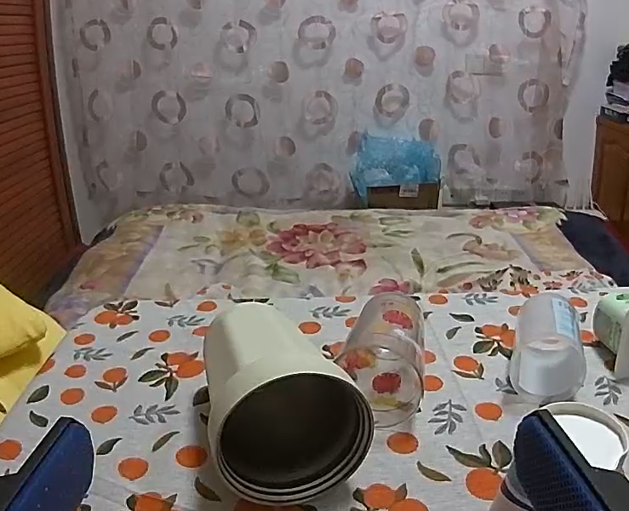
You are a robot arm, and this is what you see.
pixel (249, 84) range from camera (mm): 2114
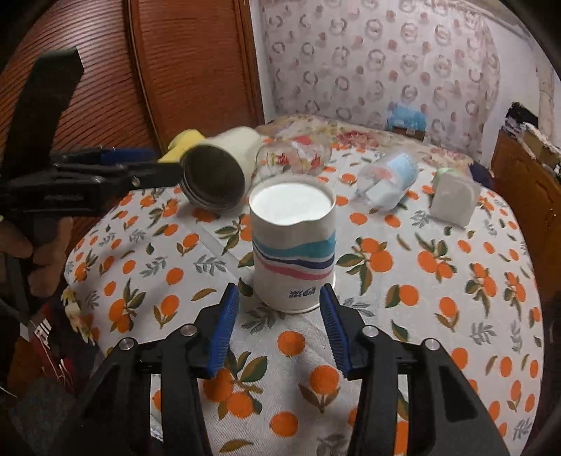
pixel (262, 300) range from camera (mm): 173
